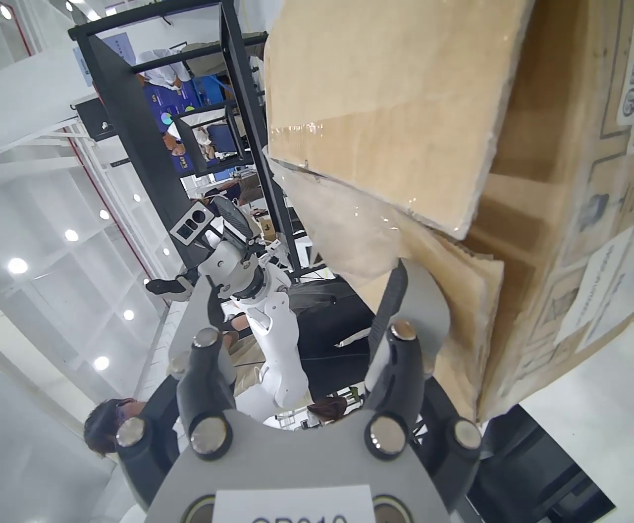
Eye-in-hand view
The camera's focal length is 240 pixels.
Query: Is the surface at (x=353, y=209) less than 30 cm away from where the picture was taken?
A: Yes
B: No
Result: A
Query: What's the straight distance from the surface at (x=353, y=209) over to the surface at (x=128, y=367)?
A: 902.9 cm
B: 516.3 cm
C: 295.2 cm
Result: B
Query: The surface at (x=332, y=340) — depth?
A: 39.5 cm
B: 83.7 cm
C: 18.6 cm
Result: B
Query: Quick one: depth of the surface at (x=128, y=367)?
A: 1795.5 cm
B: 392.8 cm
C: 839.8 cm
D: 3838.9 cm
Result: B
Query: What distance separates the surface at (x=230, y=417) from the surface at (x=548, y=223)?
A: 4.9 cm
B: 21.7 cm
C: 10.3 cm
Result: C
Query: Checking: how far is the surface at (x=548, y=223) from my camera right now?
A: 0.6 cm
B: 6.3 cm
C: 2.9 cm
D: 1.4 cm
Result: B
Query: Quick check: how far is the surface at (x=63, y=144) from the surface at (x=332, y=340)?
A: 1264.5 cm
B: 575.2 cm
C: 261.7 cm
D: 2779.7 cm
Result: B
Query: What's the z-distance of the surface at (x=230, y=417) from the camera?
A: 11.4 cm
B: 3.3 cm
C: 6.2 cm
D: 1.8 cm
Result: C
